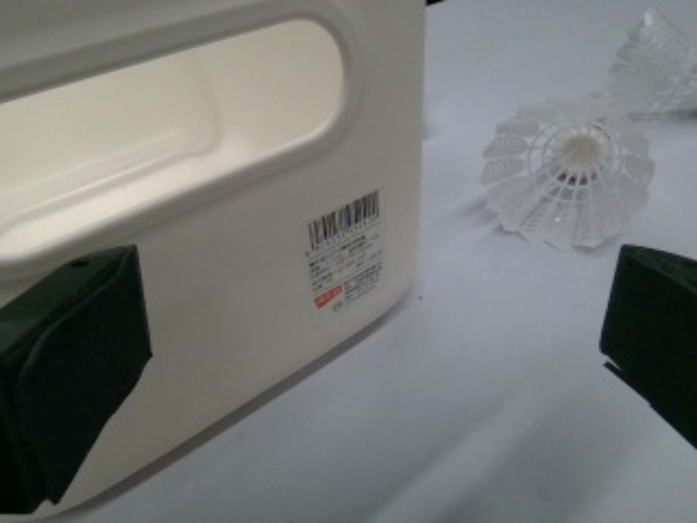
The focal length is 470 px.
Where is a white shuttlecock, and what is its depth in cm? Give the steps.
Location: (567, 173)
Opposite edges: (568, 101), (568, 247)
Size in pixels = 247 − 101 = 146 px
True size ≈ 6.1 cm
Distance = focal length × true size ÷ size in pixels = 470 × 6.1 ÷ 146 = 19.6 cm
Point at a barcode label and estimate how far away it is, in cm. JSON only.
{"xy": [356, 212], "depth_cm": 13.8}
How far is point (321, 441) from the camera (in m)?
0.146
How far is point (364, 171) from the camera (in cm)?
13.3
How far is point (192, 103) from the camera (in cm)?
31.6
